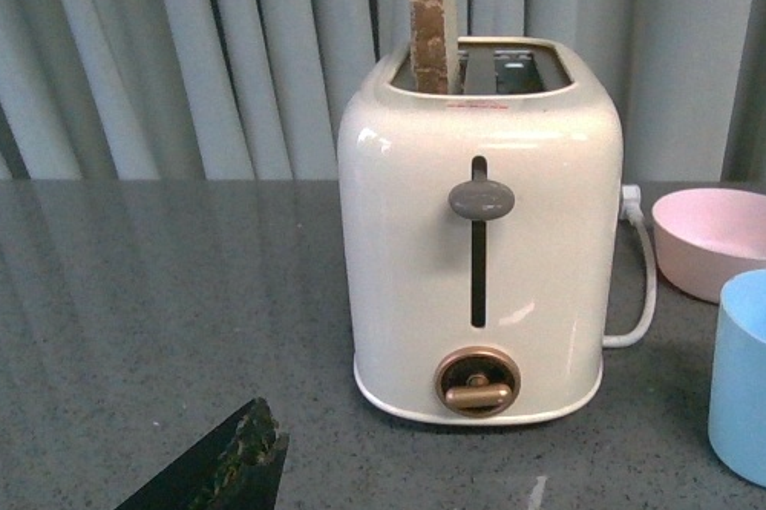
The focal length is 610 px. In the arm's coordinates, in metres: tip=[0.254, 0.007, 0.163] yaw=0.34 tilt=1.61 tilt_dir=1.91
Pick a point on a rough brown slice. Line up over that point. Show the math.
Rough brown slice: pixel (431, 2)
Going straight down, the gripper lands: below the picture
Offset right in the picture ≈ -0.026 m
Offset up in the picture ≈ 0.232 m
Picture right, in the arm's axes = (cos(yaw), sin(yaw)) = (cos(0.34), sin(0.34)) = (0.943, 0.333)
Picture up, in the arm's axes = (-sin(yaw), cos(yaw)) = (-0.333, 0.943)
Move = offset right × picture right + offset up × picture up = -0.026 × (0.943, 0.333) + 0.232 × (-0.333, 0.943) = (-0.102, 0.210) m
Goal = tip + move = (0.254, 0.007) + (-0.102, 0.210) = (0.152, 0.217) m
Distance to move = √((-0.102)² + 0.210²) = 0.233 m
Already lined up (within 0.02 m)? 0.233 ≥ 0.02, so no
